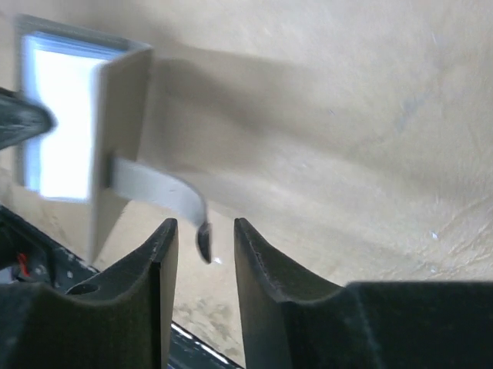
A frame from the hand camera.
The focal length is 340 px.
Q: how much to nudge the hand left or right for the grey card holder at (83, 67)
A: left 6.8 cm
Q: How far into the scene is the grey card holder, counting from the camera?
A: around 18.5 cm
